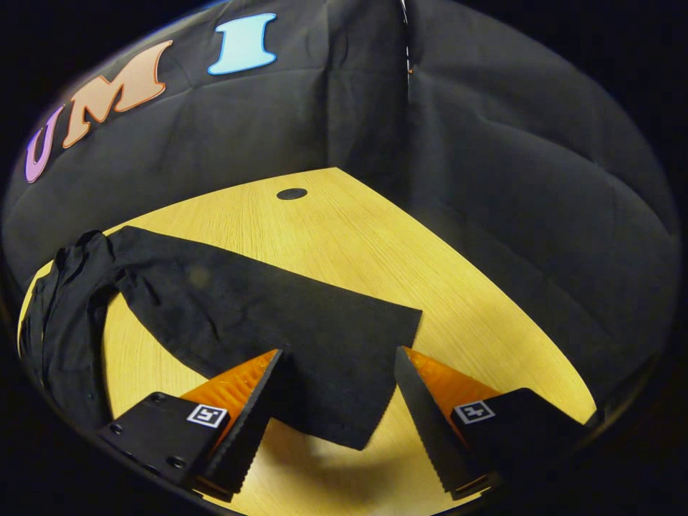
Camera distance of the point at (180, 301) in cm? -> 18.9 cm.
Estimate how far from the lens the point at (245, 251) is. Answer in cm. -> 25.8 cm.
Verify: the garment seen at (254, 314) has smaller depth from the camera than the point at (443, 147). -> Yep.
Judging from the image, how far is the garment seen at (254, 314) from the point at (332, 170) in cm? -> 46.6 cm.
